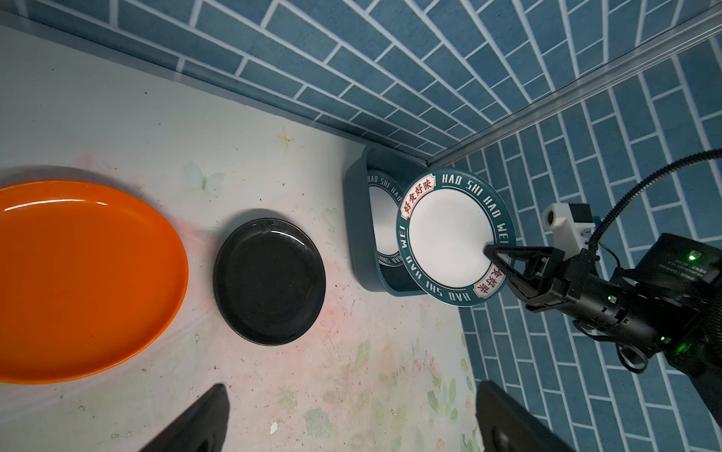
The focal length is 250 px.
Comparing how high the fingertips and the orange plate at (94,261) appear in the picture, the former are lower.
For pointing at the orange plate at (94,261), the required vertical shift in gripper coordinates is down.
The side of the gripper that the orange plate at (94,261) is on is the left.
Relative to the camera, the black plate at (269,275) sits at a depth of 32.8 cm.
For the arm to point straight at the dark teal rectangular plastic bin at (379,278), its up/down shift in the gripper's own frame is 12.8 cm down.
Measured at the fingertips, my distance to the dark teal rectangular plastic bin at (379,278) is 28.5 cm.
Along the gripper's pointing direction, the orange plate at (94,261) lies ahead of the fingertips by 13.1 cm.
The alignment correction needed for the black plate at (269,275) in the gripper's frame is 10.8 cm to the left and 9.6 cm down.
